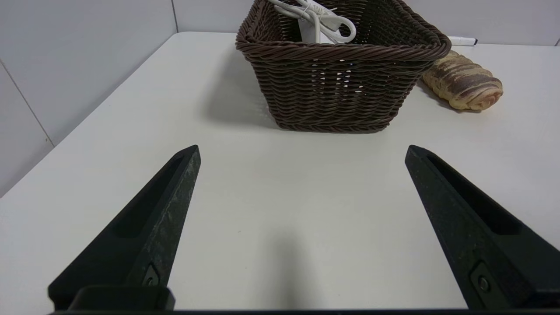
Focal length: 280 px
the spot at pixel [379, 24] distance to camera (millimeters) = 426
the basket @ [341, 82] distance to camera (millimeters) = 271
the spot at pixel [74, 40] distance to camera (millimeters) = 338
